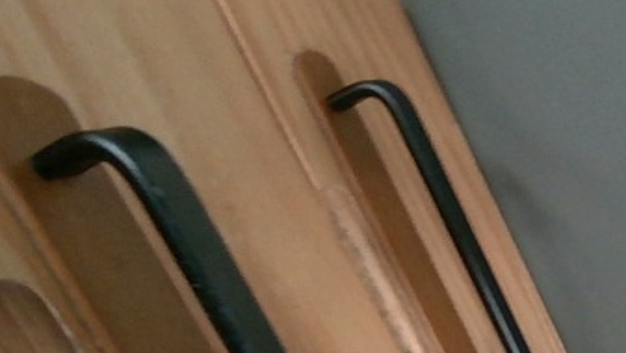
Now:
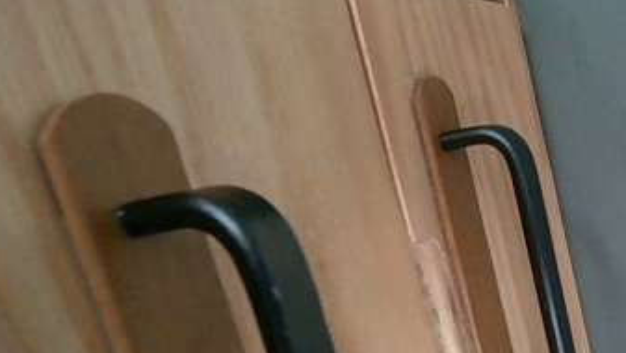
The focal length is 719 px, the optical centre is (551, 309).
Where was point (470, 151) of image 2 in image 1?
[361, 110]
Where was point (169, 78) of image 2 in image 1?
[58, 66]
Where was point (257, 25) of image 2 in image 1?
[129, 20]
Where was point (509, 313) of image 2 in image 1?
[432, 247]
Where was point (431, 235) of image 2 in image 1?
[335, 182]
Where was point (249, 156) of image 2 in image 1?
[143, 123]
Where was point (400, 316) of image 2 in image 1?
[314, 248]
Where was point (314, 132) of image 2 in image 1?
[201, 102]
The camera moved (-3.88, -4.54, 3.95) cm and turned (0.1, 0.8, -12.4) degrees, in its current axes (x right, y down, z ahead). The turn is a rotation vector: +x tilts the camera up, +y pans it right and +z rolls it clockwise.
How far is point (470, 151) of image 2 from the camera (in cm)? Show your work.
Match in image 1: (361, 110)
Lens distortion: small
Corrected for the turn = (361, 110) rotated by (-0.1, -0.8, 12.4) degrees = (398, 73)
Parallax in y = 73 − 151 = -78 px
Pixels from centre = 73 − 309 = -236 px
Depth = (focal length × move down − pixels from centre × move ahead) ÷ parallax = (719 × (-4.54) − (-236) × 3.95) ÷ (-78) = (-3264.26 − (-932.2)) ÷ (-78) = -2332.06 ÷ (-78) = 29.9 cm
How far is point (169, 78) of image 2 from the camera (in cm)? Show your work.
Match in image 1: (58, 66)
Lens distortion: too large to triangulate
Estimated depth ≈ 16.0 cm
